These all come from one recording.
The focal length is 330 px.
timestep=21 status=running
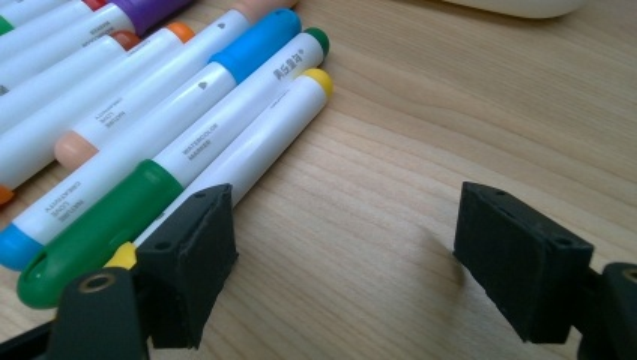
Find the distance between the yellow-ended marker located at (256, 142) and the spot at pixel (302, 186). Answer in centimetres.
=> About 2.2 centimetres.
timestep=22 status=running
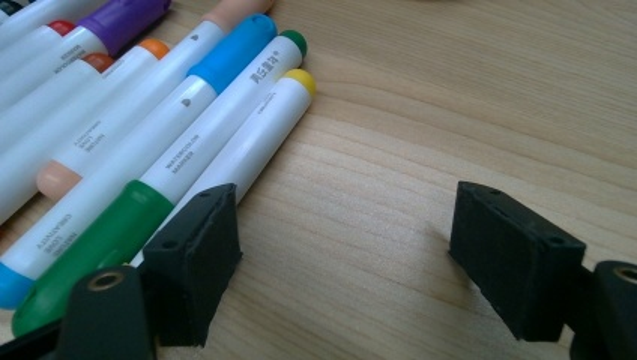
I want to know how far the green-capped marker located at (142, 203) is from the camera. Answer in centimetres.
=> About 9.4 centimetres.
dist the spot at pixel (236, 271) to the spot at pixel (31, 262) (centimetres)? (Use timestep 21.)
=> About 5.4 centimetres.
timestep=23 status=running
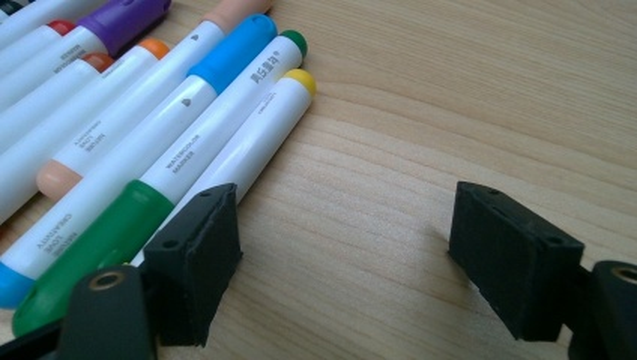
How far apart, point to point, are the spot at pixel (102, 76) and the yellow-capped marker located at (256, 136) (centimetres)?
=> About 6.7 centimetres.
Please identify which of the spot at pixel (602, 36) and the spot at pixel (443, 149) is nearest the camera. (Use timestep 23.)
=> The spot at pixel (443, 149).
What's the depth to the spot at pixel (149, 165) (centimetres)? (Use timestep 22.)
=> About 11.0 centimetres.
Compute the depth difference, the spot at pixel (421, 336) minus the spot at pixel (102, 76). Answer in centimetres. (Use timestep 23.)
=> About -3.1 centimetres.
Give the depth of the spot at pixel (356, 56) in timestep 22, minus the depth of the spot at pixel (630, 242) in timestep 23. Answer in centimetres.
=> 4.5 centimetres.
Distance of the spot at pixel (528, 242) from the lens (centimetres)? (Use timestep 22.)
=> About 6.3 centimetres.
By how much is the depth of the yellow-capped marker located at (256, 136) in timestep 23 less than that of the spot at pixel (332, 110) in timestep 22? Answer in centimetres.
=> 2.4 centimetres.
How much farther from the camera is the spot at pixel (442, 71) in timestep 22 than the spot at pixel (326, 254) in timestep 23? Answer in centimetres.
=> 4.1 centimetres.
